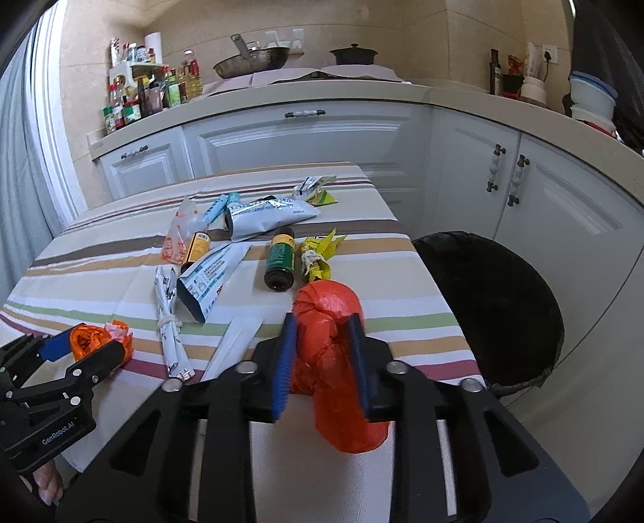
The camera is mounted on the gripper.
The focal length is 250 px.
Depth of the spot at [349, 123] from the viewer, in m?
The camera sees the spot at [349, 123] at a depth of 0.686 m.
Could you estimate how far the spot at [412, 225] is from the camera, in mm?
The estimated depth of the spot at [412, 225] from the camera is 949 mm.
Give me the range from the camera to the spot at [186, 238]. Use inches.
From the lens, the spot at [186, 238] is about 9.1 in away.
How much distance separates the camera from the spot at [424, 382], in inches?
The spot at [424, 382] has a depth from the camera of 2.7 in.
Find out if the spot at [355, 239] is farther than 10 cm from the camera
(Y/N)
Y
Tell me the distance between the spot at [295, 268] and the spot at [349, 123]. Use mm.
Straight-line distance, the spot at [295, 268] to the spot at [349, 123]: 648 mm.
